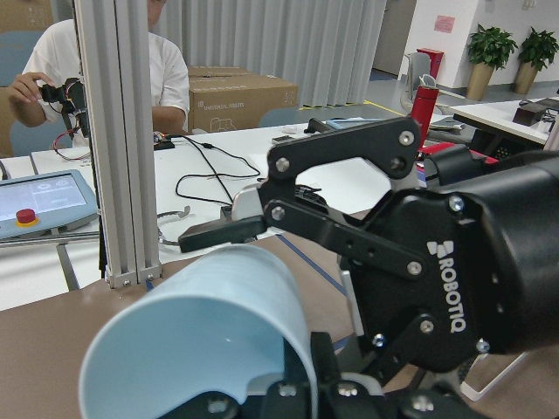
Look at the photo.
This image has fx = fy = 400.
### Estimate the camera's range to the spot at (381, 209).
17.1 cm

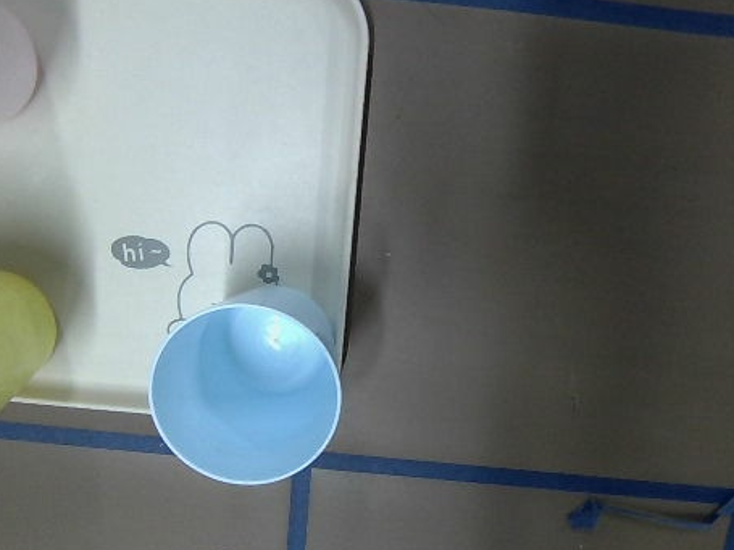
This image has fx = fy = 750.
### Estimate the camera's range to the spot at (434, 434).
39.1 cm

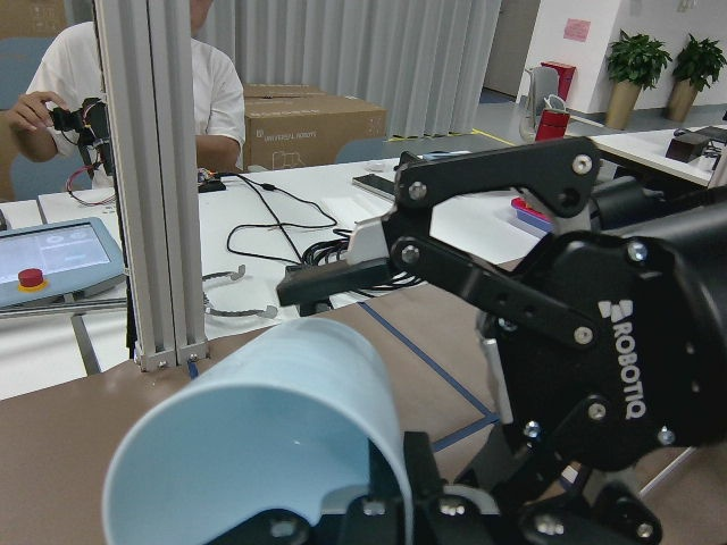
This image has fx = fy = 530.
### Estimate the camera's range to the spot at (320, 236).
103.1 cm

